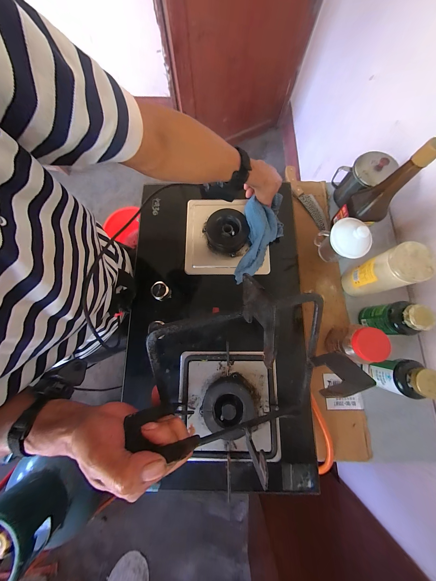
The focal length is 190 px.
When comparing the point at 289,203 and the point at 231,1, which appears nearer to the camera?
the point at 289,203

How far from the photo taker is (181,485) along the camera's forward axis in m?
0.386

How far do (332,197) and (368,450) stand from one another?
2.306 feet

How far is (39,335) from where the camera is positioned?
0.230 metres

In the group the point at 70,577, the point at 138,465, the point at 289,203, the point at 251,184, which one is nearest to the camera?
the point at 138,465

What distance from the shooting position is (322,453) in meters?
0.476

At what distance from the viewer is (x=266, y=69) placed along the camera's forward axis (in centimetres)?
119.2

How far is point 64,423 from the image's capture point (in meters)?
0.202

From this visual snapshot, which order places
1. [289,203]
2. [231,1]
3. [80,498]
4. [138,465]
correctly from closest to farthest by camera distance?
[138,465]
[289,203]
[80,498]
[231,1]

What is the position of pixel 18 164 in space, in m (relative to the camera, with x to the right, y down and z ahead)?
(-0.162, -0.103, 0.155)

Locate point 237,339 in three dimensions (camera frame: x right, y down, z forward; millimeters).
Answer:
(47, 117, 452)

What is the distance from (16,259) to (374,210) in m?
0.655

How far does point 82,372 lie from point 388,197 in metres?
0.676

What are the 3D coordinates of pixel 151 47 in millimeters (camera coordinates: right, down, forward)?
(-404, -1474, 1153)

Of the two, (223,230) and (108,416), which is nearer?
(108,416)

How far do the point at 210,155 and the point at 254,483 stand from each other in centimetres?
60.6

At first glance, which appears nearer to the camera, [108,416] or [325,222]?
[108,416]

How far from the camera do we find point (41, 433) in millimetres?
201

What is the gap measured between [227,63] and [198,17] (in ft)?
0.791

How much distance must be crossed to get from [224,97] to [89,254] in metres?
1.586

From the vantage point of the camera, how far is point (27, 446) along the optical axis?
202 millimetres

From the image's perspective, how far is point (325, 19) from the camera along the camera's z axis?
0.934 metres

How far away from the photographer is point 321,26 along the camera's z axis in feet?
3.144
